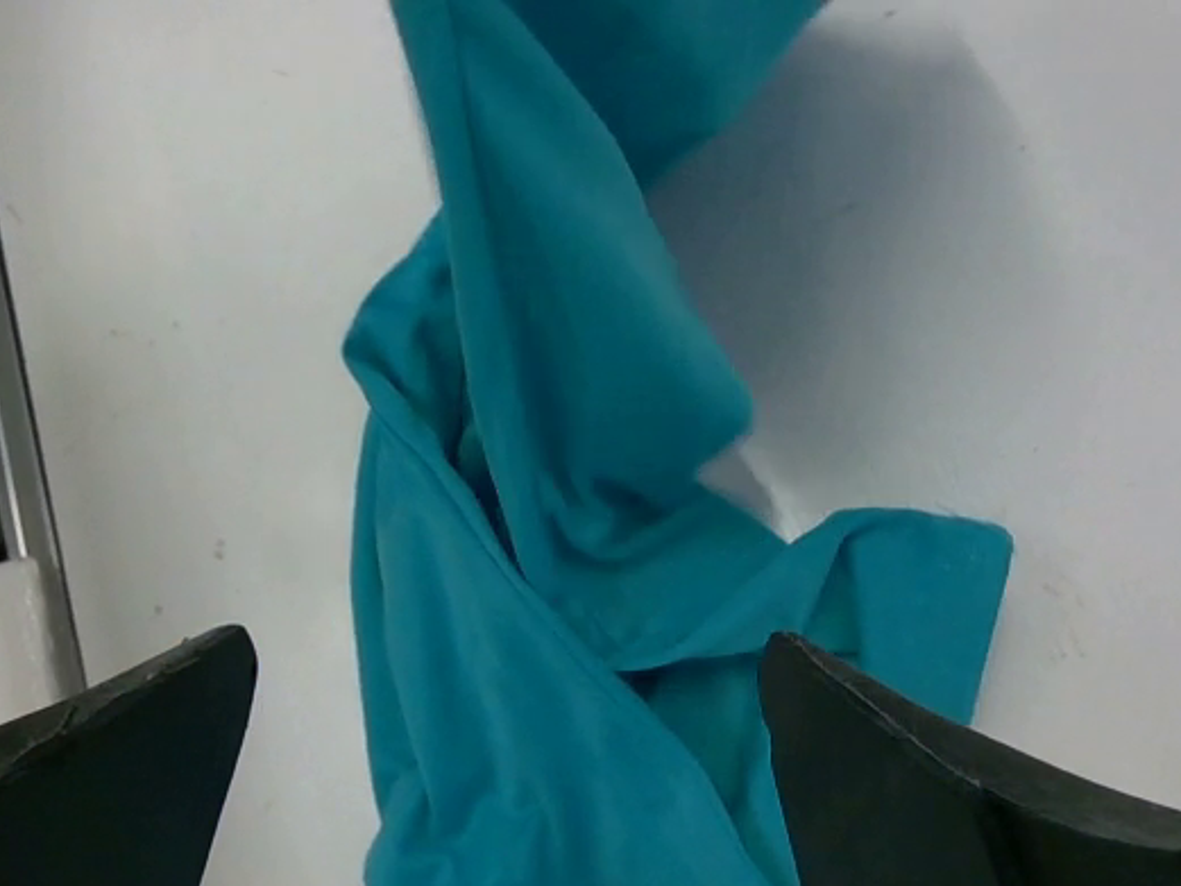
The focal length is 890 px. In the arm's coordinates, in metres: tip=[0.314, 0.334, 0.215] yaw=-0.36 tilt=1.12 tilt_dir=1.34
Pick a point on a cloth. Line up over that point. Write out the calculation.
Cloth: at (585, 884)
Going straight down, the gripper lands at: (657, 704)
Offset right in the picture: about -0.024 m
Offset up in the picture: about -0.060 m
Picture right, in the arm's axes = (cos(yaw), sin(yaw)) = (cos(-0.36), sin(-0.36)) = (0.936, -0.352)
Picture up, in the arm's axes = (-sin(yaw), cos(yaw)) = (0.352, 0.936)
Move = offset right * picture right + offset up * picture up = -0.024 * (0.936, -0.352) + (-0.060) * (0.352, 0.936) = (-0.044, -0.048) m
New position = tip + move = (0.314, 0.334) + (-0.044, -0.048) = (0.270, 0.286) m
Length of the move = sqrt((-0.044)^2 + (-0.048)^2) = 0.065 m
Already lined up (within 0.02 m)? 0.065 >= 0.02, so no
